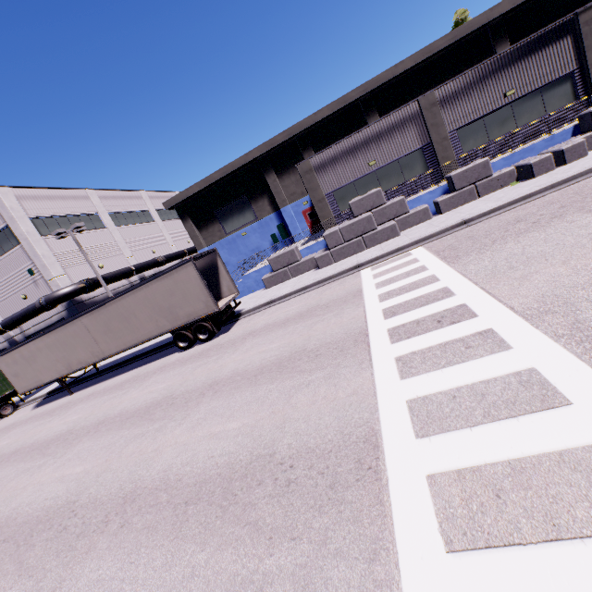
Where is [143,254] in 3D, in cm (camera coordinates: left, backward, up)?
(1719, -3344, 465)

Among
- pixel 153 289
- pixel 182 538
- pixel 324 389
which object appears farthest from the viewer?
pixel 153 289

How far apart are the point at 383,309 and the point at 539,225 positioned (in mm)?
5769

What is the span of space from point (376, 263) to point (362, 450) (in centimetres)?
1082

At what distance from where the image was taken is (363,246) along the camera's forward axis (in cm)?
1702

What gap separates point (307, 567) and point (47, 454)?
1133 cm

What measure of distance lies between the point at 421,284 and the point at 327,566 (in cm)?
773

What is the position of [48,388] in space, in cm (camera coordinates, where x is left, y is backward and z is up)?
(1906, -2280, -716)

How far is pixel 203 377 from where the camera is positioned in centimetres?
1020

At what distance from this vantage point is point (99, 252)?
28125 millimetres

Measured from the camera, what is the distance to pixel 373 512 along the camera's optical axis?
134 inches

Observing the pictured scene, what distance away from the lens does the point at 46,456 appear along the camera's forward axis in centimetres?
999

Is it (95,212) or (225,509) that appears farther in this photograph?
(95,212)

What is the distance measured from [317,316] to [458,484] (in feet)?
25.2

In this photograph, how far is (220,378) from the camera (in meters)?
9.42

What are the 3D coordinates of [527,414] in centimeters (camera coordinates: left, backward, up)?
(-288, -368, -148)

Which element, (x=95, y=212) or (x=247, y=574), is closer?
(x=247, y=574)

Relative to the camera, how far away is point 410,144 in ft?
59.9

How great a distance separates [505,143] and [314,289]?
14.5m

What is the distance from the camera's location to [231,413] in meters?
7.06

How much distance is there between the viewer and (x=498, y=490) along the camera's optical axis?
306 cm

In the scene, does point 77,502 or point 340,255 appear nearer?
point 77,502

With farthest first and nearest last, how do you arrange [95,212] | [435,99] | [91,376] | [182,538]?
[95,212] > [91,376] > [435,99] > [182,538]
